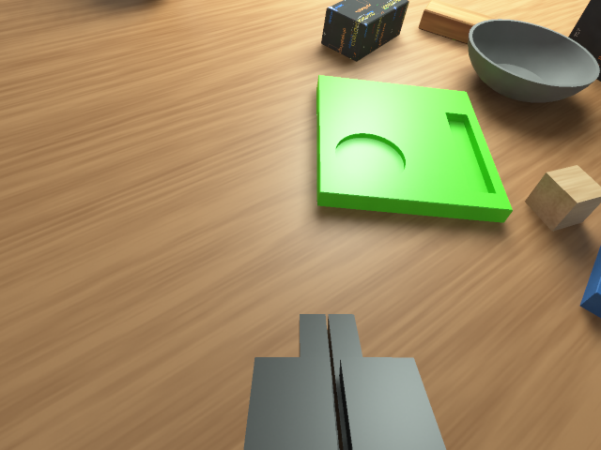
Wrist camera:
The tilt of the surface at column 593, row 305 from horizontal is 90 degrees.
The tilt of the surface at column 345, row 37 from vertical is 0 degrees.
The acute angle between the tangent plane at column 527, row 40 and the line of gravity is 30 degrees.
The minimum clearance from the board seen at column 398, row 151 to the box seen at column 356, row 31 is 50 mm.
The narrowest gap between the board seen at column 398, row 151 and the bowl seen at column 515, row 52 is 24 mm.
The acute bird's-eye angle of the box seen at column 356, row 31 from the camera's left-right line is 51 degrees.
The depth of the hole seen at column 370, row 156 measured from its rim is 4 mm.
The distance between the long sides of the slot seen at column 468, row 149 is 18 mm.
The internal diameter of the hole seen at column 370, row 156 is 49 mm.
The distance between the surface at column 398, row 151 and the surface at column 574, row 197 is 114 mm.
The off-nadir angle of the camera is 40 degrees.
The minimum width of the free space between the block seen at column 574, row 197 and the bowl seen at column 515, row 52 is 88 mm.
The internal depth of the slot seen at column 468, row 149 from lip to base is 8 mm.
